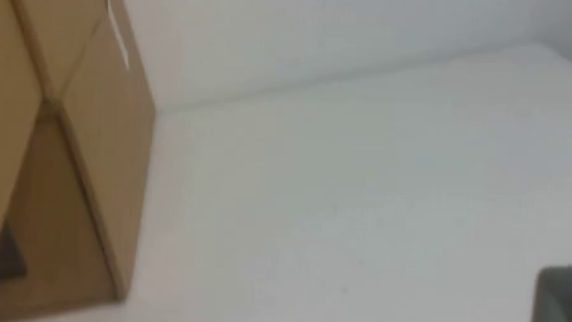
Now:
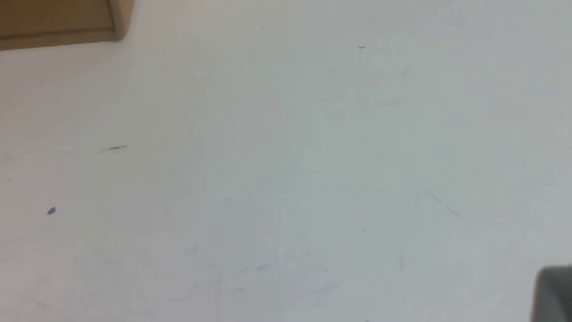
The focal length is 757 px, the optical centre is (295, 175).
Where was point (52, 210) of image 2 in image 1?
out of view
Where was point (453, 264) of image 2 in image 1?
out of view
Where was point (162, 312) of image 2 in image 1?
out of view
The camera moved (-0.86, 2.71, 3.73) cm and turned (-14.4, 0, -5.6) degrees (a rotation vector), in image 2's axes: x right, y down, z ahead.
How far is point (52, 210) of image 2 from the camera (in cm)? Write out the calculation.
Same point in image 1: out of view, so can't triangulate
Depth by eye ≈ 33.2 cm
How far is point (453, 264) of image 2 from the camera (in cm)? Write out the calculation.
Same point in image 1: out of view, so can't triangulate
Depth by eye ≈ 29.0 cm
